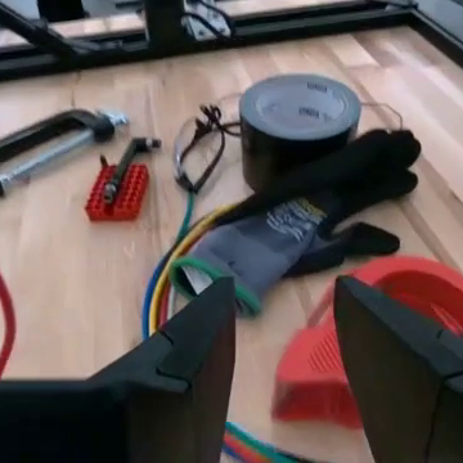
Operator: Which direction, right or left, in the camera's frame, would you tell someone to slide the spool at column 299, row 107 so it sits level with the gripper side to side?
Robot: left
Operator: If the lens is focused on the red tape dispenser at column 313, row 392, should I tell the photographer to turn the focus farther or nearer to sharpen the spool?
Robot: farther
Operator: For the spool and the red tape dispenser to be equally far from the camera by moving only the red tape dispenser, should the red tape dispenser go toward the camera or away from the camera?
Robot: away from the camera
Operator: If the image is read out row by row starting from the top, is the red tape dispenser reached before the spool?
Robot: no
Operator: Suppose the photo fades out column by column, beginning on the left. Is the red tape dispenser gone before the middle of the picture?
Robot: no
Operator: If the camera pans steadily, which direction, left or right, makes the red tape dispenser drop out of view soonest?
Robot: left
